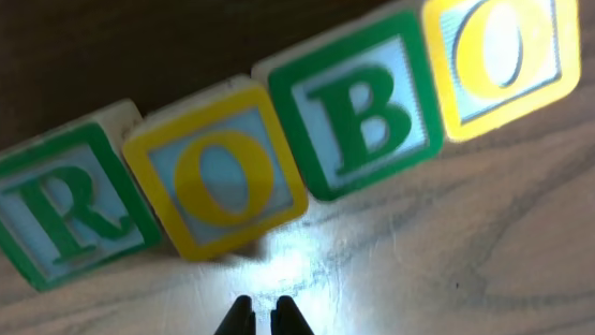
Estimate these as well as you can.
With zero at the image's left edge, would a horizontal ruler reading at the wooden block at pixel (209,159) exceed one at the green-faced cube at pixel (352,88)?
No.
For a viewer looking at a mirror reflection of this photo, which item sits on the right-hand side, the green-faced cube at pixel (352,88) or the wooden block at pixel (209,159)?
The wooden block.
